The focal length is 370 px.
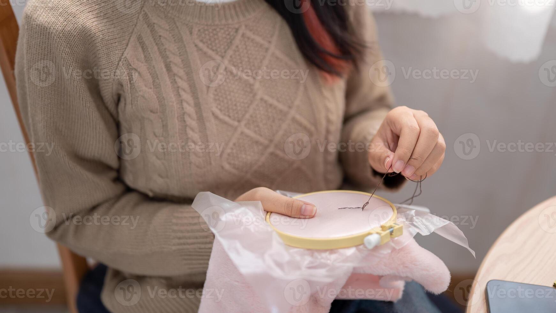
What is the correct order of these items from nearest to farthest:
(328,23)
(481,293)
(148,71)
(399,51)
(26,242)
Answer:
(481,293), (148,71), (328,23), (399,51), (26,242)

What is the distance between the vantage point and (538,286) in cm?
47

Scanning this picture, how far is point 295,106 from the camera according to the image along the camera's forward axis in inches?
27.5

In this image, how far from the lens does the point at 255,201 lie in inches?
19.6

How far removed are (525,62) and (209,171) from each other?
90cm

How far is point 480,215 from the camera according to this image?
1.23 meters

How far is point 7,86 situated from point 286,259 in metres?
0.56

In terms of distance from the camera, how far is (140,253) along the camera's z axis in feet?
2.11

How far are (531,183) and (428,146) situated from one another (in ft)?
2.95

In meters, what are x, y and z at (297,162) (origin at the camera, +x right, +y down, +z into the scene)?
(0.04, 0.01, 0.73)

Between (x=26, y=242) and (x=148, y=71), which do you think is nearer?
(x=148, y=71)

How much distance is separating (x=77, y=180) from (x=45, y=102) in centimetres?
14

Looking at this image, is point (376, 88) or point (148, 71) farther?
point (376, 88)

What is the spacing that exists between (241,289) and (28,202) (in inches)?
39.6

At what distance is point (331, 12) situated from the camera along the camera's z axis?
2.37 ft

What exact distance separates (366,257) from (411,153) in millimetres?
156

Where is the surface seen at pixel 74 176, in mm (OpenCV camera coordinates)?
(-344, 33, 625)

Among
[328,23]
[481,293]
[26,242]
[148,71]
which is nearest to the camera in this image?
[481,293]

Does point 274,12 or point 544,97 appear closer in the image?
point 274,12

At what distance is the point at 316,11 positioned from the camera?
0.71 m

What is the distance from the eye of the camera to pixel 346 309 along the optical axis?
59cm

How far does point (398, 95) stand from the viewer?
1.08 meters

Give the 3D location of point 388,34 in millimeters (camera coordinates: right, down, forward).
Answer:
(301, -332, 1006)
